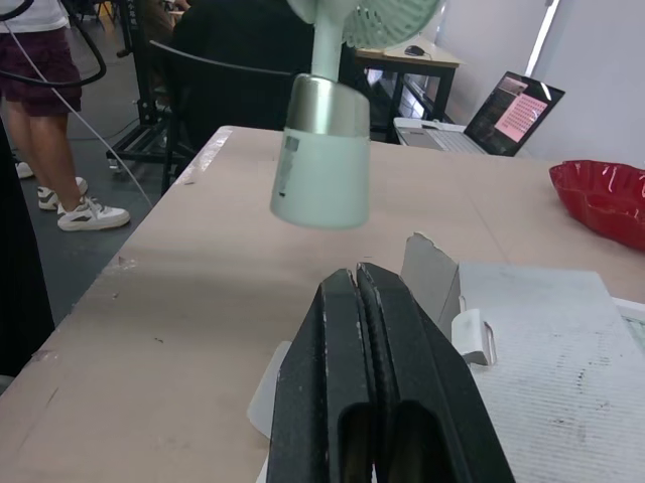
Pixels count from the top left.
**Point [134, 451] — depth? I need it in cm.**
21.1

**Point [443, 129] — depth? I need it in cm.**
116.5

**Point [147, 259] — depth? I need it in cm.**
34.6

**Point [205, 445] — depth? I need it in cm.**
21.8

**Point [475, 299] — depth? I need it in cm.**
21.1

